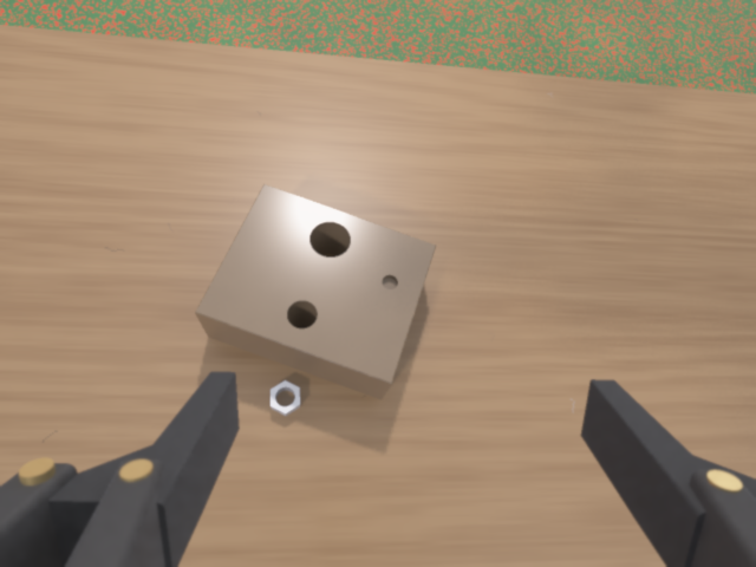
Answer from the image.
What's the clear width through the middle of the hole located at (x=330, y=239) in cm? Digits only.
1.9
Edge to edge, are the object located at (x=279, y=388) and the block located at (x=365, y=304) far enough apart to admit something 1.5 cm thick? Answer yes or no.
No
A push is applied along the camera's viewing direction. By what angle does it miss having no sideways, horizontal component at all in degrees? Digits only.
25
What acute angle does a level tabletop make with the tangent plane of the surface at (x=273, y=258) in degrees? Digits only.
0
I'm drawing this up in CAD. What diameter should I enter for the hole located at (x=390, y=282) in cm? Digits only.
0.7
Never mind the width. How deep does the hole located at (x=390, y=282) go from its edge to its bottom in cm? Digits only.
0.3
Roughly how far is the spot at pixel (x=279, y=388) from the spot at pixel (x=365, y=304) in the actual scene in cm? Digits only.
5.5
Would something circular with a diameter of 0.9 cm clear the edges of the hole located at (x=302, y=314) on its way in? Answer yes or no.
Yes
